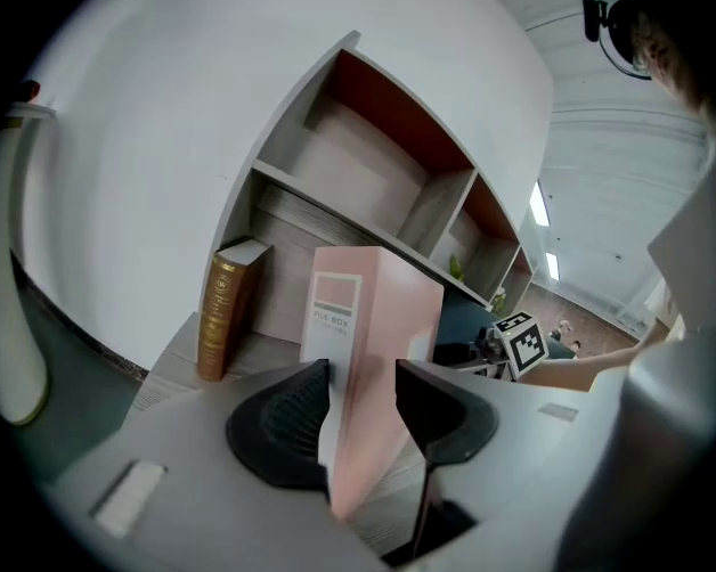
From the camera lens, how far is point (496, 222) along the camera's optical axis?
1.218 feet

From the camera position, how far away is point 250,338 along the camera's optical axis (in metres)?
0.362

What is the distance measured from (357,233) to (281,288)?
208 millimetres

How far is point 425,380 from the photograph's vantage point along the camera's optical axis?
6.7 cm

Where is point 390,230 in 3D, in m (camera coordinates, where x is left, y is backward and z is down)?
(-0.076, -0.387, -0.130)

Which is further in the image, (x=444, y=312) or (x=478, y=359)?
(x=444, y=312)

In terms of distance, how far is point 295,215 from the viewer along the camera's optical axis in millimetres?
301

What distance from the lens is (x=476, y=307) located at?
0.398 m

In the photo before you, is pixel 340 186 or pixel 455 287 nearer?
pixel 340 186

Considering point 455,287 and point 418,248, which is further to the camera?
point 455,287

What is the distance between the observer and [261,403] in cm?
5.0

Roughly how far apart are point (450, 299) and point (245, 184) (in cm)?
54.3

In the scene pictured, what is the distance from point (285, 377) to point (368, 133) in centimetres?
41.6

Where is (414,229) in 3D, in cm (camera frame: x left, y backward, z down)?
(-12.1, -34.7, -12.2)

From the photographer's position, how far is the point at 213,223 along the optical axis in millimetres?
272

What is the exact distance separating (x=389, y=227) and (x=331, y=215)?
0.142 m

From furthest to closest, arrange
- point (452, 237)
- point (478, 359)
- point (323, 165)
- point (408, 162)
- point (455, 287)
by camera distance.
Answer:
point (452, 237) > point (455, 287) > point (408, 162) > point (323, 165) > point (478, 359)

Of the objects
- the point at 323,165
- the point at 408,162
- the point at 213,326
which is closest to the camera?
the point at 213,326

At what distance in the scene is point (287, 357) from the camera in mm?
381

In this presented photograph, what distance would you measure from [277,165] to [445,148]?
30.8cm

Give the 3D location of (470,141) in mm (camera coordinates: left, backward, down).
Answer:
(-324, -346, -416)

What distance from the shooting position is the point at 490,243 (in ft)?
1.526

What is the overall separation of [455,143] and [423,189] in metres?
0.152
